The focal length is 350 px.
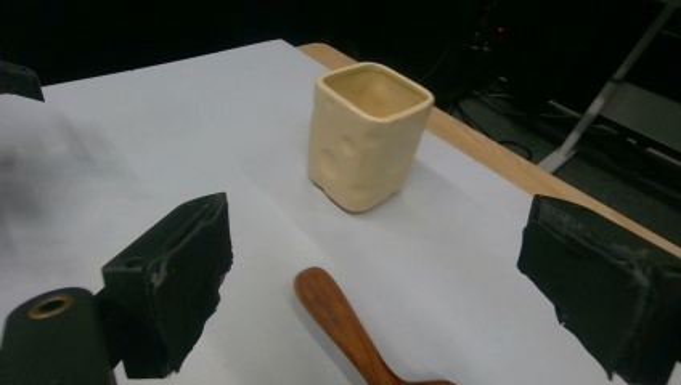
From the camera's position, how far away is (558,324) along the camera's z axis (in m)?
0.282

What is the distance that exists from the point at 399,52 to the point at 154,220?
1527mm

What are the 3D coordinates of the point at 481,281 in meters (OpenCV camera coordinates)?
(0.123, 0.078, 0.302)

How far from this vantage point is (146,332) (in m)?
0.063

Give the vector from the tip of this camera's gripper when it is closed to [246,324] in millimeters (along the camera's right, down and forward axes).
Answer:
(-75, 88, 135)

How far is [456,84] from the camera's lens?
1716 millimetres

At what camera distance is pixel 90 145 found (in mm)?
354

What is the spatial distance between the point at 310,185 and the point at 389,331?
0.162 m

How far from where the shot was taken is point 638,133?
137.7 cm

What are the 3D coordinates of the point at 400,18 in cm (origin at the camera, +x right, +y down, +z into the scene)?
(26.6, -76.0, 152.0)

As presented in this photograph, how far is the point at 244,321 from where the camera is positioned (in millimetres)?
249

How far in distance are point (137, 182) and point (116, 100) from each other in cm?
15.0

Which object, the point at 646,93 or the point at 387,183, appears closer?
the point at 387,183

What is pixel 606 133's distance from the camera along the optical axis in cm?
168.6

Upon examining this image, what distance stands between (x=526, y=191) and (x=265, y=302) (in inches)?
13.25

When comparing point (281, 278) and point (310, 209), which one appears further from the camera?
point (310, 209)

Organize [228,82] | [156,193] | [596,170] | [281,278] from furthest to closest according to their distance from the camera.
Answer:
[596,170], [228,82], [156,193], [281,278]

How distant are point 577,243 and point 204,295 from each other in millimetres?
81

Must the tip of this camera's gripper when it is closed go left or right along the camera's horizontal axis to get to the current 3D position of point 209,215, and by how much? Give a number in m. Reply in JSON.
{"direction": "left", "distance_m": 0.039}

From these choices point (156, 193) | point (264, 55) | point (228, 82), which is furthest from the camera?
point (264, 55)

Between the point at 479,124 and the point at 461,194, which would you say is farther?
the point at 479,124

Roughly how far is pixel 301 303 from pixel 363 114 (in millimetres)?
150

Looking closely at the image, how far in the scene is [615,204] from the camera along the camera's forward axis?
139.7 centimetres

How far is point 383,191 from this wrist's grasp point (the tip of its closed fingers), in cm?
22.0

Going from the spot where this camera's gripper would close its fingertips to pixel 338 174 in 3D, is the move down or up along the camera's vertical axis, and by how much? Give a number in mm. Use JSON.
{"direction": "up", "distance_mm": 23}

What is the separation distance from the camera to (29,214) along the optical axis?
0.942 feet

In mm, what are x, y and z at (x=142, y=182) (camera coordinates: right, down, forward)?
(-187, -9, 329)
